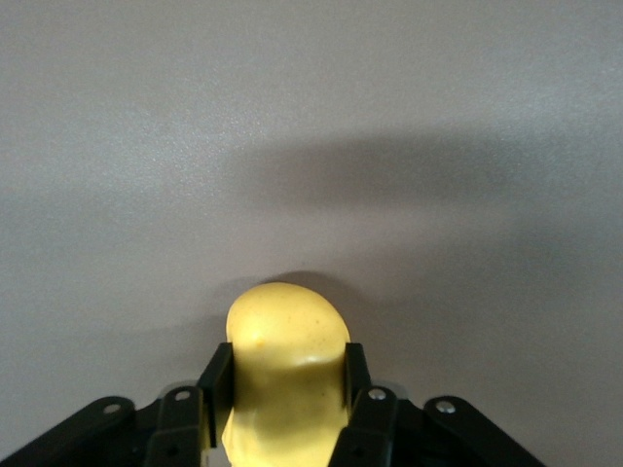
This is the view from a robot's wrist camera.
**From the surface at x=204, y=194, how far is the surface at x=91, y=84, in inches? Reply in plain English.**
Straight-line distance, the surface at x=204, y=194 to the surface at x=91, y=84: 2.6 in.

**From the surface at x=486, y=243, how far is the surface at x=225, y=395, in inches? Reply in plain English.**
Straight-line distance, the surface at x=486, y=243 to the surface at x=225, y=395: 5.0 in.

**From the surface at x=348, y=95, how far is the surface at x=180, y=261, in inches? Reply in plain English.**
Straight-line distance, the surface at x=348, y=95 to the surface at x=180, y=261: 4.1 in.

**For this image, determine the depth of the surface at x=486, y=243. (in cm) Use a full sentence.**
In camera coordinates, the surface at x=486, y=243 has a depth of 17.0 cm.

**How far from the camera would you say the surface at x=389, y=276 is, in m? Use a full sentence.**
From the lens, the surface at x=389, y=276 is about 0.173 m away.

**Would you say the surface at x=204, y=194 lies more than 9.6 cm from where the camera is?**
Yes

